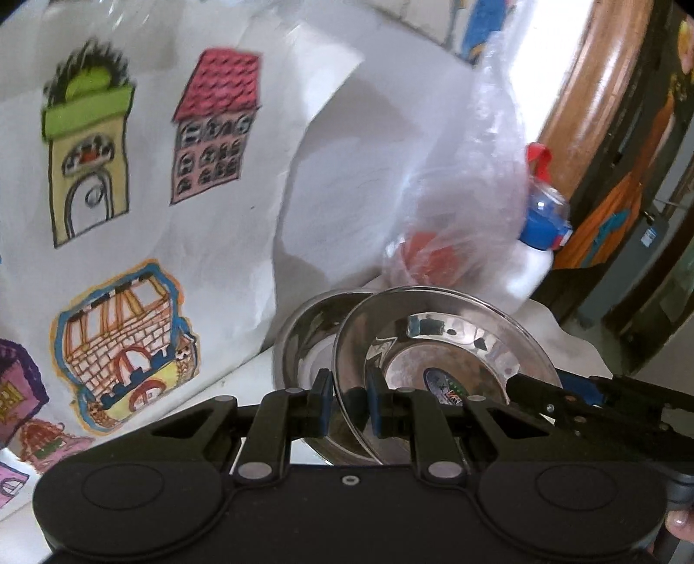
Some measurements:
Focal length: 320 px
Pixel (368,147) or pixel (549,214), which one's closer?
pixel (368,147)
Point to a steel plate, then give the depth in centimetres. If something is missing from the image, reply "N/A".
(443,347), 19 centimeters
